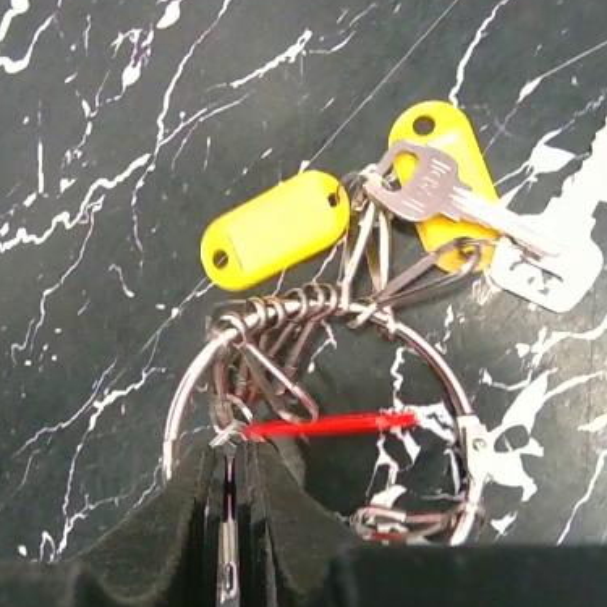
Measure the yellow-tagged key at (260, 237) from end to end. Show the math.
Real size ≈ 4.7 cm
Endpoints: (203, 266), (345, 195)
Size in the image = √((345 − 203)² + (266 − 195)²) = 159 px
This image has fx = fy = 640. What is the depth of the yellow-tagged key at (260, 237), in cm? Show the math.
Depth = focal length × real size / size in the image = 640 × 4.7 / 159 = 18.9 cm
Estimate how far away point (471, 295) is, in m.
0.172
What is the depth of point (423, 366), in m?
0.176
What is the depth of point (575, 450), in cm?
16.3
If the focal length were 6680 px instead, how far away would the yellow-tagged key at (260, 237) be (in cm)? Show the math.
Depth = focal length × real size / size in the image = 6680 × 4.7 / 159 = 197.5 cm
